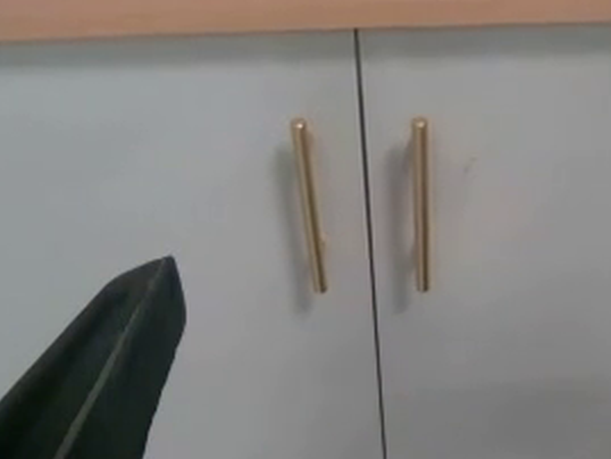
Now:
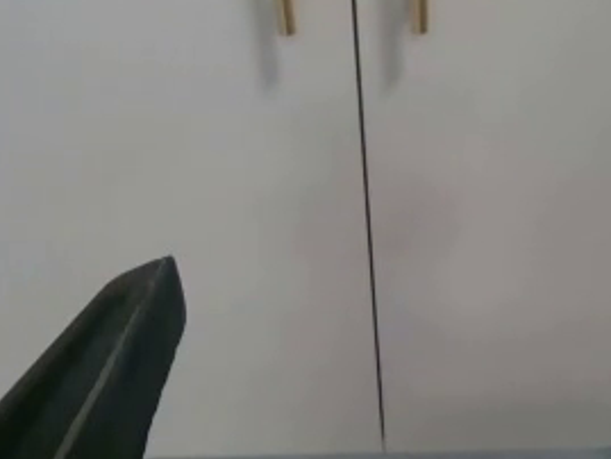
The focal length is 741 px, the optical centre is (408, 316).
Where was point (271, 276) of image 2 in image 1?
[300, 434]
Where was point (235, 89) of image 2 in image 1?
[276, 315]
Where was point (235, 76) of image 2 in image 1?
[276, 307]
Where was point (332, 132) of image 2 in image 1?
[353, 342]
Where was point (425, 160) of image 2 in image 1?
[427, 358]
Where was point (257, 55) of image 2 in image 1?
[295, 294]
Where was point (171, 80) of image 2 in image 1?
[225, 310]
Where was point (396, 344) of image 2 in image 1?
out of view
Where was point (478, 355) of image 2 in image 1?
out of view
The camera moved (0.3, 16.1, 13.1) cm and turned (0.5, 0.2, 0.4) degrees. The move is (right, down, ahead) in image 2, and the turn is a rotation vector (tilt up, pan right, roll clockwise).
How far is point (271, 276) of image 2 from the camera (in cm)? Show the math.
Same point in image 1: (300, 434)
Lens distortion: small
Corrected for the turn = (300, 434) rotated by (-0.5, -0.2, -0.4) degrees = (298, 441)
Shift in y = 441 − 276 = 165 px
Pixels from centre = 441 − 316 = 125 px
Depth = (focal length × move down − pixels from centre × move ahead) ÷ shift = (741 × 16.1 − 125 × 13.1) ÷ 165 = (11930.1 − 1637.5) ÷ 165 = 10292.6 ÷ 165 = 62.4 cm
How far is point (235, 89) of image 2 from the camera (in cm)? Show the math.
Same point in image 1: (276, 315)
Lens distortion: small
Corrected for the turn = (276, 315) rotated by (-0.5, -0.2, -0.4) degrees = (273, 322)
Shift in y = 322 − 89 = 233 px
Pixels from centre = 322 − 316 = 6 px
Depth = (focal length × move down − pixels from centre × move ahead) ÷ shift = (741 × 16.1 − 6 × 13.1) ÷ 233 = (11930.1 − 78.6) ÷ 233 = 11851.5 ÷ 233 = 50.9 cm
